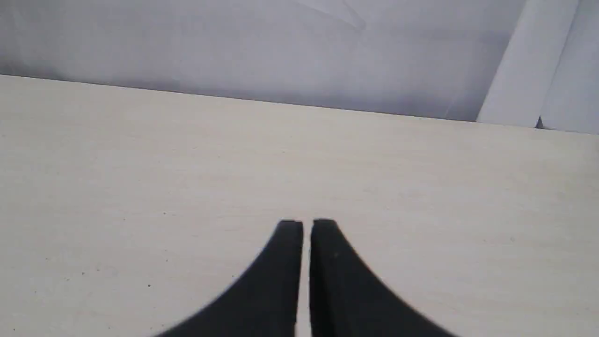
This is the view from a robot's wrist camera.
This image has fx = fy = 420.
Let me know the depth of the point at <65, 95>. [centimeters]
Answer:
63.6
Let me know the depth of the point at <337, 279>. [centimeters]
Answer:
8.3
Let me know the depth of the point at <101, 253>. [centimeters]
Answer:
36.4
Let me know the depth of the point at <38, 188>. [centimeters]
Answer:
43.4
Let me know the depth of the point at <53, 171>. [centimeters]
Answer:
46.5
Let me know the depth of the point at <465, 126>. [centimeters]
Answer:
67.4
